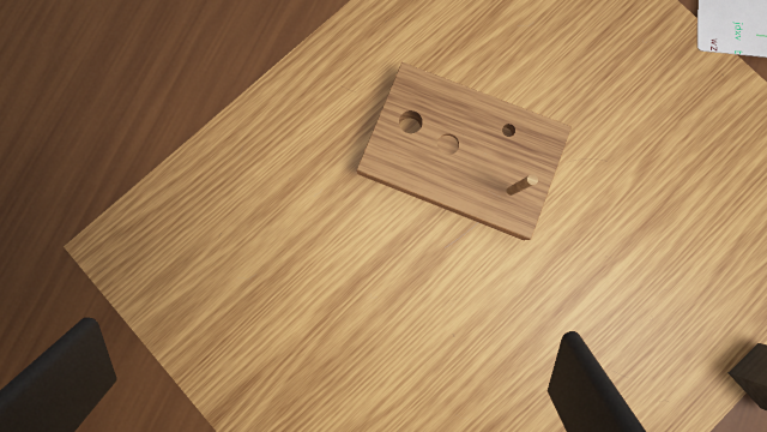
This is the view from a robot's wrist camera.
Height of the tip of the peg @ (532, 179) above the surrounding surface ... 3 cm
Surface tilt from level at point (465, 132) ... 0°
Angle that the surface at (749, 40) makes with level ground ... 0°
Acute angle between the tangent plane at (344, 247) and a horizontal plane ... 0°
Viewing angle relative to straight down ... 6°
